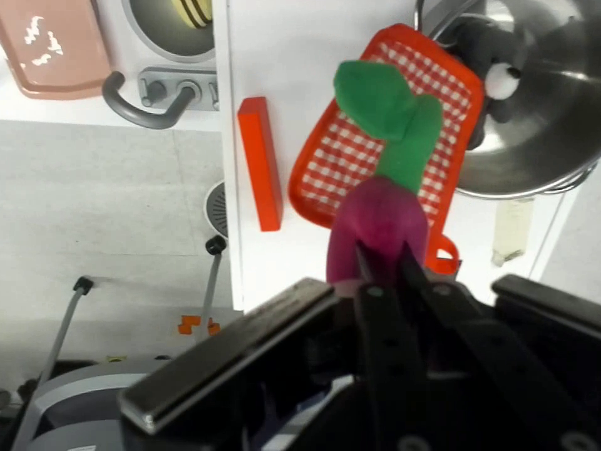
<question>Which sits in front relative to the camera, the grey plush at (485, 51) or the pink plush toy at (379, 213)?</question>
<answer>The pink plush toy</answer>
